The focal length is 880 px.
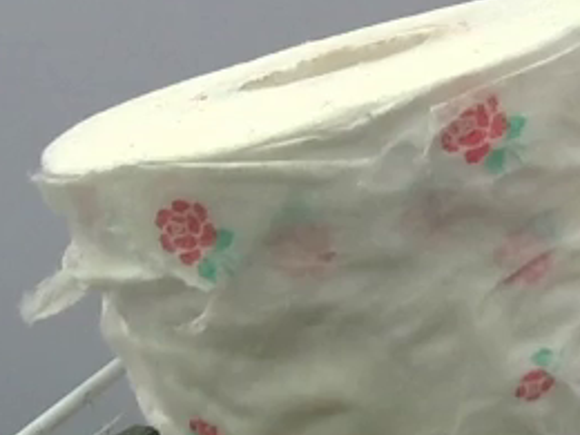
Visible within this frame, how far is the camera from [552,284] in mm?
111

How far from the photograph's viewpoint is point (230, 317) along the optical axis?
0.367 ft

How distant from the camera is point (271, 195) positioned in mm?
102

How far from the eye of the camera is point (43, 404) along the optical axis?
20.83 inches

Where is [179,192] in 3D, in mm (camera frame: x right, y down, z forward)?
(-12, -3, 105)

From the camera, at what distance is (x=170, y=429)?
13.3 cm

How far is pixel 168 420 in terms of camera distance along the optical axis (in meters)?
0.132

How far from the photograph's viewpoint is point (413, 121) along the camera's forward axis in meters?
0.097

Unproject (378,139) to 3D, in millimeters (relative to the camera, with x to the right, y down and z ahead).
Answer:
(10, -8, 98)

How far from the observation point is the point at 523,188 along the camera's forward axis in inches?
4.13

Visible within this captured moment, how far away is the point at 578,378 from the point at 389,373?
2.7 cm

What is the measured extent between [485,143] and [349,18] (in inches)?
12.29

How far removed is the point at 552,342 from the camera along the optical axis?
0.112 metres

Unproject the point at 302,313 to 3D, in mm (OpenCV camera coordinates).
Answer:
(2, 12, 109)

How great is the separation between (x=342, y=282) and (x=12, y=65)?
393 mm

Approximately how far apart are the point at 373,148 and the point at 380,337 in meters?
0.025
